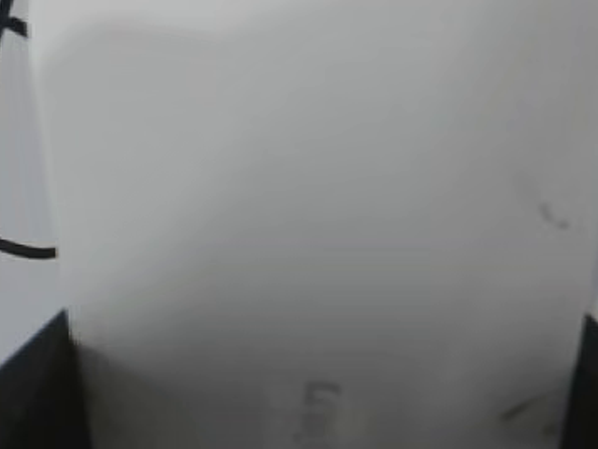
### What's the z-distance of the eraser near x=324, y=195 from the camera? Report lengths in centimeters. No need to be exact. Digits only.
9

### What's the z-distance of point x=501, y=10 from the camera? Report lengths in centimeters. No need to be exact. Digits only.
8

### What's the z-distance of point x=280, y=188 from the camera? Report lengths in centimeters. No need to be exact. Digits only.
9

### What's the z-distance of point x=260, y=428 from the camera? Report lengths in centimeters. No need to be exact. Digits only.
11

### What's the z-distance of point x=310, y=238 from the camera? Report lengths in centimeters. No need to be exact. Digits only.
10

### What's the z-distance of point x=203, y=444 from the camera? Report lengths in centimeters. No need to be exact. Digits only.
11

